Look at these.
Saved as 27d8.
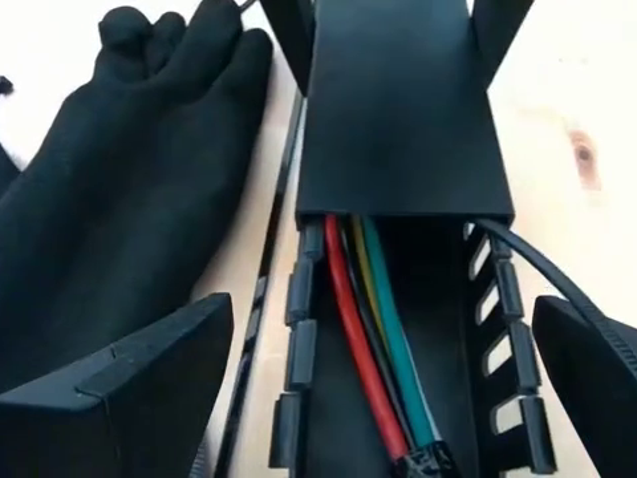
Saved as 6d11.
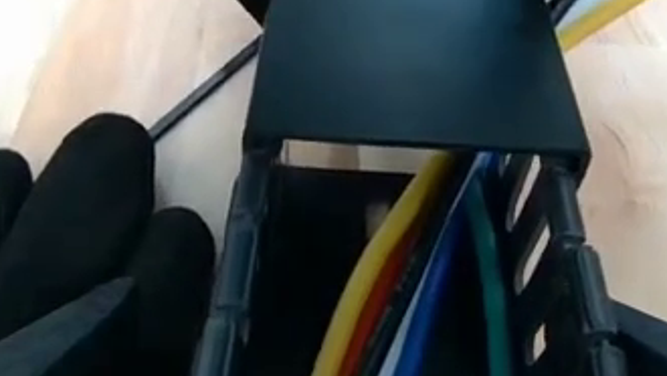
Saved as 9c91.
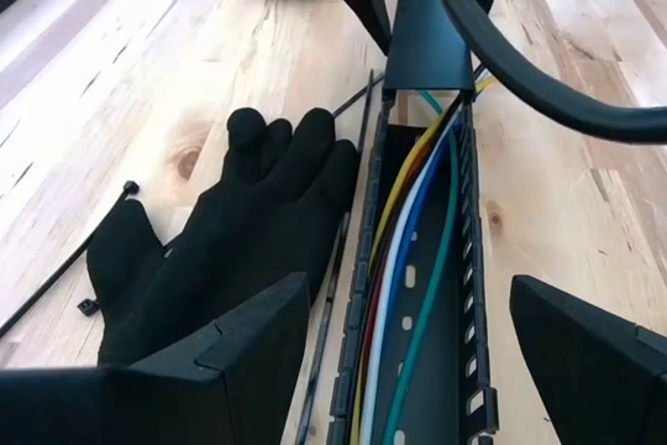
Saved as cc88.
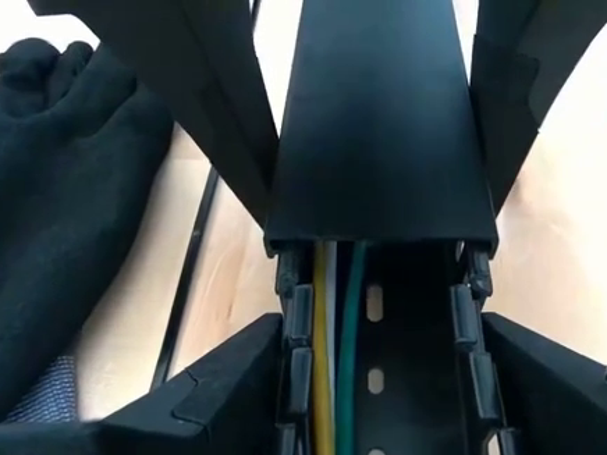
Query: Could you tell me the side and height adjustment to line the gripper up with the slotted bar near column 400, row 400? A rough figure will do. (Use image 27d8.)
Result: Right 0.00 meters / down 0.02 meters.
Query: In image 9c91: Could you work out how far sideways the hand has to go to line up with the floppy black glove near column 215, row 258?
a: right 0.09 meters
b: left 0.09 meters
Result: b: left 0.09 meters
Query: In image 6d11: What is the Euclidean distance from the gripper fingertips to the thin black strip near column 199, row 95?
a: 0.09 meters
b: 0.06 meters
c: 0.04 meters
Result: a: 0.09 meters
